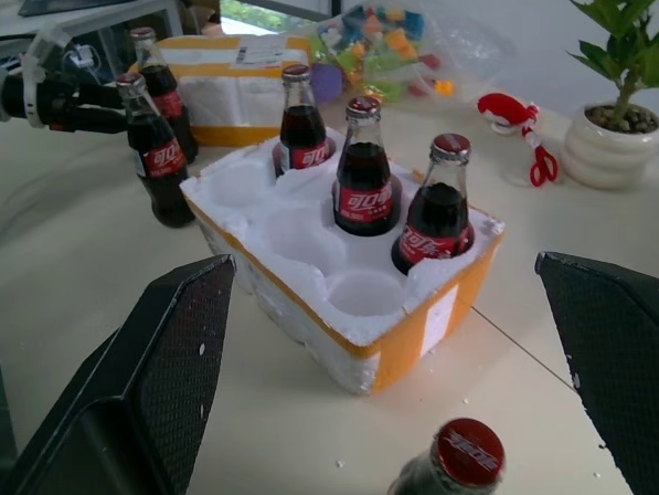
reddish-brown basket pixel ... No reddish-brown basket in view
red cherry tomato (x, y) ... Not in view
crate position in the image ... 350,312
